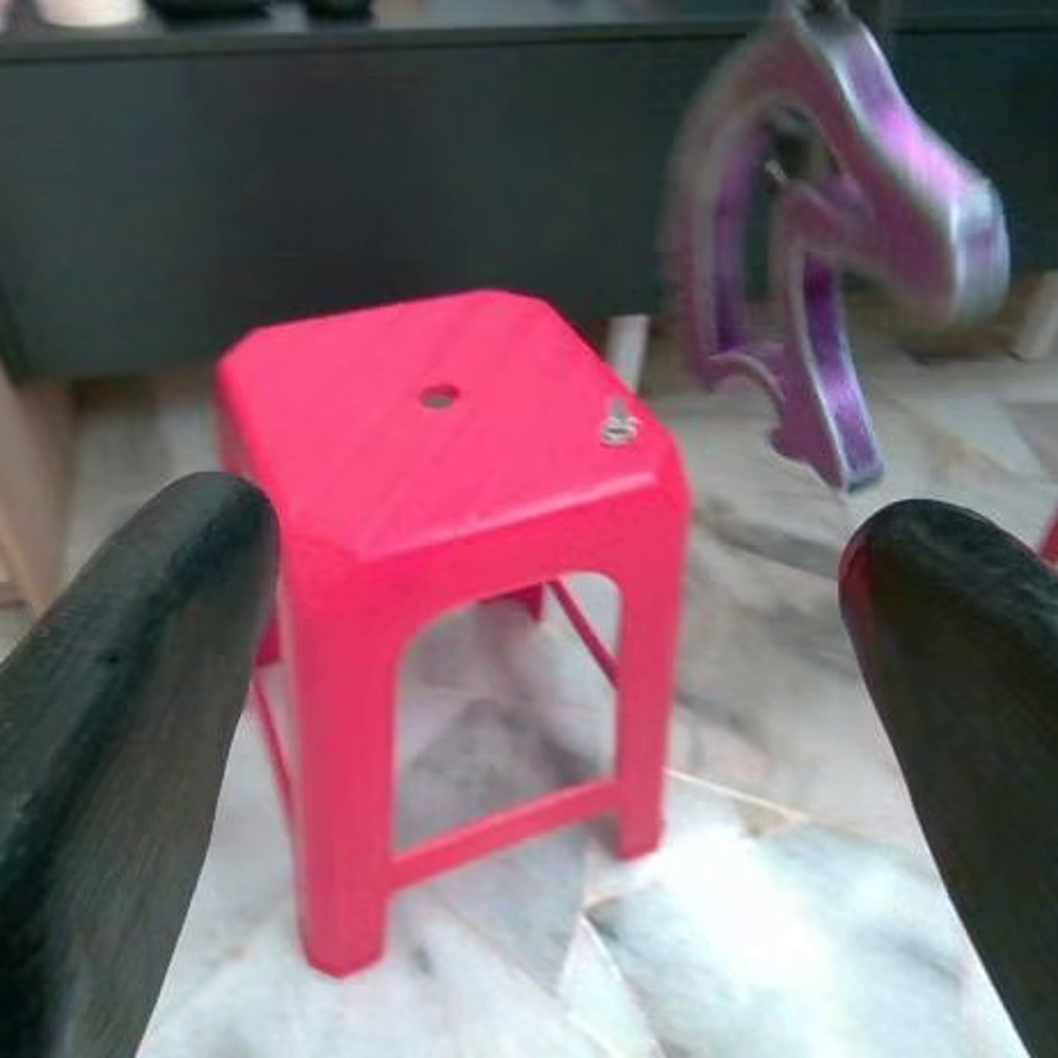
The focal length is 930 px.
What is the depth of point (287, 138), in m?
0.907
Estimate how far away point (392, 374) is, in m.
0.655
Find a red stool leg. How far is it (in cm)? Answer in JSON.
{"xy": [344, 667], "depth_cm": 56.7}
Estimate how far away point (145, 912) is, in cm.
6.9
